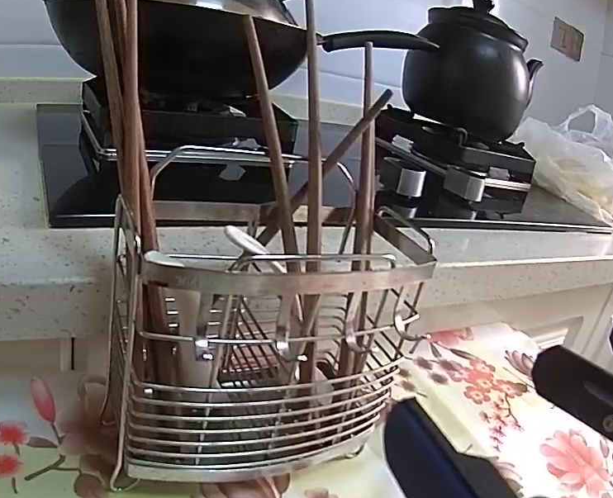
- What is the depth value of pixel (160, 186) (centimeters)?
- 41.0 cm
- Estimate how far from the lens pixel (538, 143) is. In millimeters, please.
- 847 mm
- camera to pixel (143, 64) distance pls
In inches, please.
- 16.9 in
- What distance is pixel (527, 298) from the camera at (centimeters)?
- 53.4 cm
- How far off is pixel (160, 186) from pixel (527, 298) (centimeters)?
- 40.7 cm
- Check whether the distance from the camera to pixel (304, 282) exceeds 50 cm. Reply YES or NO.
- NO
